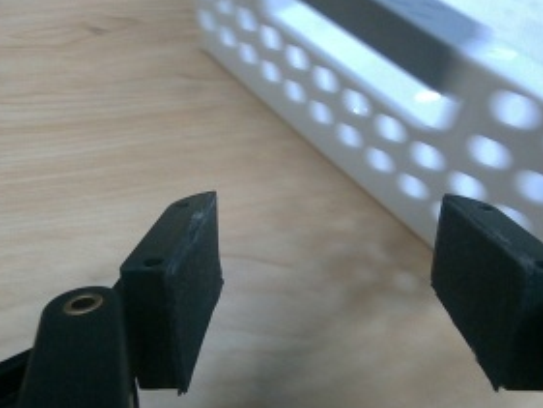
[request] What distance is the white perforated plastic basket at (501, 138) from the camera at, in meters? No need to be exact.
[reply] Close to 0.11 meters.
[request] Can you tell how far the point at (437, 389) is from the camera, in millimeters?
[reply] Depth: 124 millimeters.
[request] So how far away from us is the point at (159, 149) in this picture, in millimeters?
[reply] 177 millimeters from the camera.
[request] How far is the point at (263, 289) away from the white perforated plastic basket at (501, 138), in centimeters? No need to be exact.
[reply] approx 9 centimeters
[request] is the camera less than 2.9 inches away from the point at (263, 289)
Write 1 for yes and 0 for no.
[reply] 0
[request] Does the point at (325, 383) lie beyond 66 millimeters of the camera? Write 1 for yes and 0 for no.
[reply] 1
